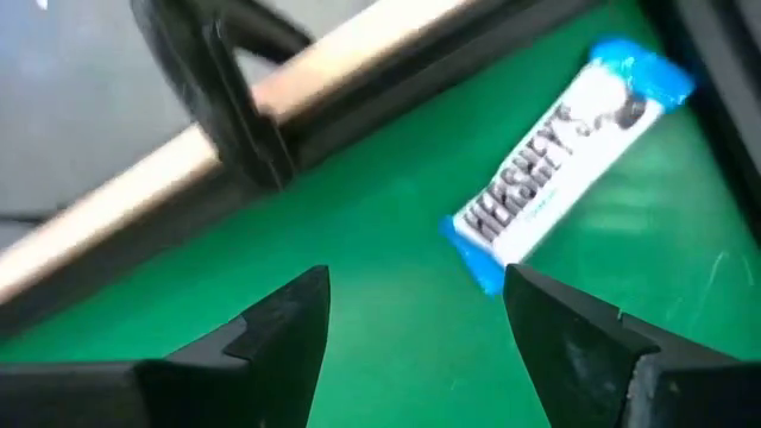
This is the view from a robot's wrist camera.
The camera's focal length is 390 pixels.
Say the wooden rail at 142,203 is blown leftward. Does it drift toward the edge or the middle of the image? the edge
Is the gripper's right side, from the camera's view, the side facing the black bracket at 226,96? no
